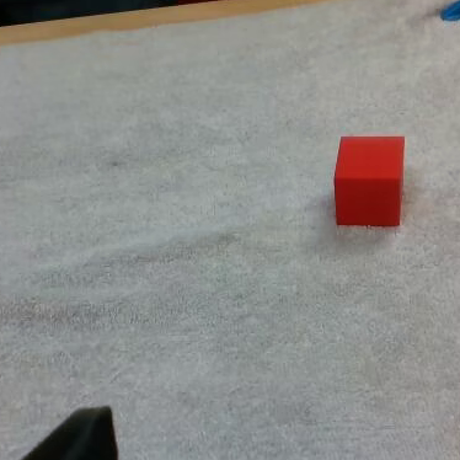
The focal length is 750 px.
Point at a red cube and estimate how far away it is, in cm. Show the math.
Location: (369, 178)
Opposite edges: (368, 135), (368, 225)
Apparent size = 225 - 135 = 90 px
Actual size ~ 5.4 cm
Distance = focal length * actual size / apparent size = 750 * 5.4 / 90 = 45.0 cm
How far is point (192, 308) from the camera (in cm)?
42.9
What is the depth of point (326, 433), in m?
0.363
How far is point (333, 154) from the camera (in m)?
0.508
